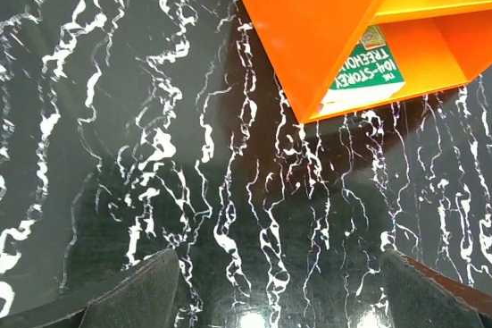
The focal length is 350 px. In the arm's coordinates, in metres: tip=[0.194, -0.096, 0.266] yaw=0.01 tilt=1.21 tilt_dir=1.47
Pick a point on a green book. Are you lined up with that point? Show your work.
Green book: at (370, 77)
Going straight down, the gripper lands at: (219, 305)
Error right in the image ≈ 0.172 m
Error up in the image ≈ 0.299 m
Image right, in the arm's axes = (cos(yaw), sin(yaw)) = (cos(0.01), sin(0.01)) = (1.000, 0.010)
Image up, in the arm's axes = (-sin(yaw), cos(yaw)) = (-0.010, 1.000)
Move = error right * image right + error up * image up = 0.172 * (1.000, 0.010) + 0.299 * (-0.010, 1.000) = (0.169, 0.301) m
Goal = tip + move = (0.194, -0.096) + (0.169, 0.301) = (0.363, 0.205) m
Length of the move = sqrt(0.169^2 + 0.301^2) = 0.345 m
Lined up (within 0.02 m)? 0.345 >= 0.02, so no
